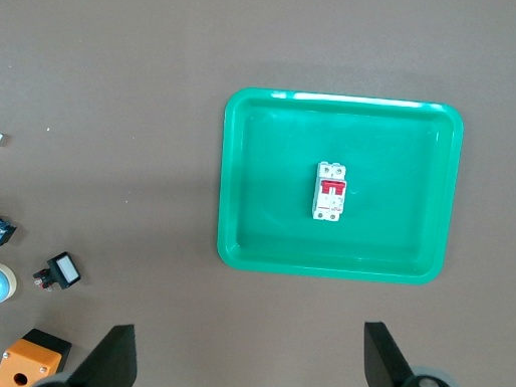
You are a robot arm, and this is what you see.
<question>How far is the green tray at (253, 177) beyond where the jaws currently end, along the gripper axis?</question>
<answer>Around 42.6 centimeters forward.</answer>
